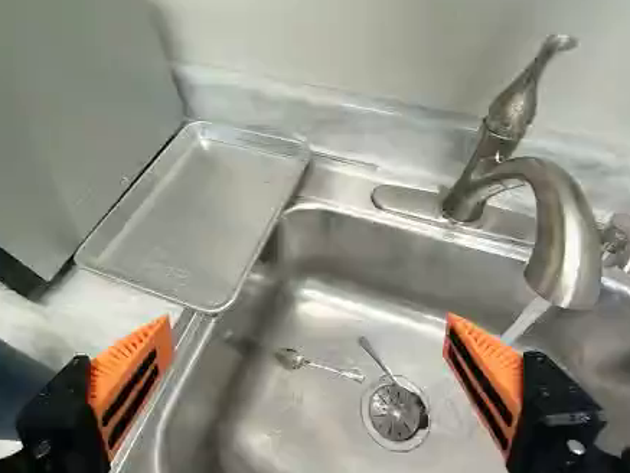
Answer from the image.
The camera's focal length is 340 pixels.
Between the spoon seen at x=319, y=364 and the sink seen at x=277, y=462, what's closest to the camera? sink
How much more remote from the camera is the drain seen at x=397, y=414 than the surface at x=156, y=460, in millimetres? Digits only. 218
Checking: how far is the surface at x=126, y=182 from my camera right now, in millimetres? Digits only. 507
Depth-wise, which is further back, the surface at x=71, y=315 or the surface at x=505, y=180? surface at x=71, y=315
Is the surface at x=91, y=368 nearer to the point the photo was taken from than the surface at x=227, y=113? (yes/no) Yes
How far does the camera sit from the surface at x=381, y=274, in millimetres? Digits only. 599
